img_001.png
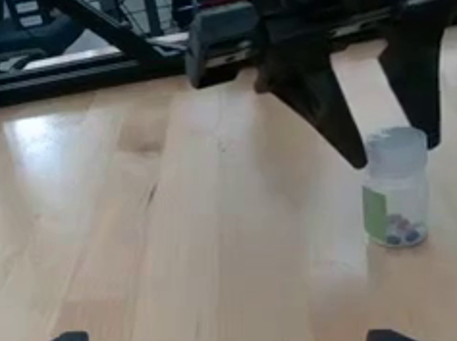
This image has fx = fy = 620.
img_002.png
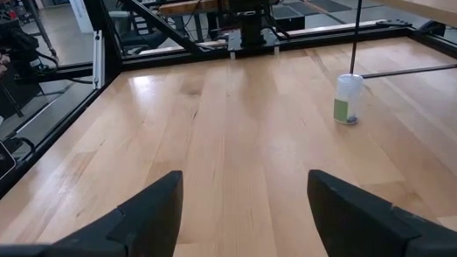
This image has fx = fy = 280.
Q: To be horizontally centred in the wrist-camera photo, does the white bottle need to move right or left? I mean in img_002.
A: left
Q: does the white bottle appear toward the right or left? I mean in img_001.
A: right
